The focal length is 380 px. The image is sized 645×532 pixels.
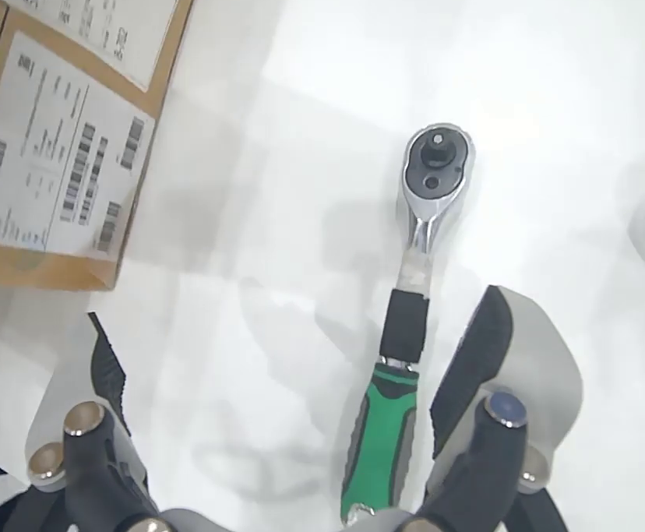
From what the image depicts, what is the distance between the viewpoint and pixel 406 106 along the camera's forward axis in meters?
0.204

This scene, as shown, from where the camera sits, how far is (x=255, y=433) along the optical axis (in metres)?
0.220

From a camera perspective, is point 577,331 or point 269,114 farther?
point 269,114

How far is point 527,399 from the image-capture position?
8.2cm

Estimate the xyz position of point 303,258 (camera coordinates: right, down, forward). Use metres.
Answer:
(-0.011, -0.002, 0.217)

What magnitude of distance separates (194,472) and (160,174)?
194 mm

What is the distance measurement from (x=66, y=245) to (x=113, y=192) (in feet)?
0.143

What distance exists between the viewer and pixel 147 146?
25.2 centimetres

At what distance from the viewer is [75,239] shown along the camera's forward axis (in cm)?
22.1

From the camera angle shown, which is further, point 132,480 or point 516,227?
point 516,227

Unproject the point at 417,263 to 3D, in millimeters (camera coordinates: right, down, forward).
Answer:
(45, 1, 183)

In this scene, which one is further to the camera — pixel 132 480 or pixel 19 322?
pixel 19 322

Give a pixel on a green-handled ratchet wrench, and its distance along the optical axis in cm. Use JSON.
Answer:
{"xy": [409, 332], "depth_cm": 18.2}

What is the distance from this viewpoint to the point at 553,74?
18.2 centimetres

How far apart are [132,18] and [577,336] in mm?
289

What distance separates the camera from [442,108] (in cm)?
19.8

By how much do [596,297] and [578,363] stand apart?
0.031m

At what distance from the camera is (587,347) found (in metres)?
0.172
